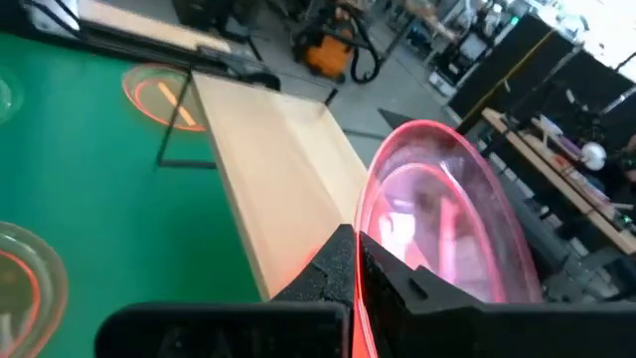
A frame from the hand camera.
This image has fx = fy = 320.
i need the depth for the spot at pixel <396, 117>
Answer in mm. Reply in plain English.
Seen from the camera, the spot at pixel <396, 117> lies at a depth of 3446 mm.
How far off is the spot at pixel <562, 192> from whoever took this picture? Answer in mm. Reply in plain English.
From where the picture was taken, the spot at pixel <562, 192> is about 2150 mm away.
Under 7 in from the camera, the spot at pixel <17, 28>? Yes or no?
No.
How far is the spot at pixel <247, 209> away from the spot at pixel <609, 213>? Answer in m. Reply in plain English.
The Euclidean distance from the spot at pixel <247, 209> to the spot at pixel <609, 213> measures 2.594 m.
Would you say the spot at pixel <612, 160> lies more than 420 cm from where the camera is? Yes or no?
No.
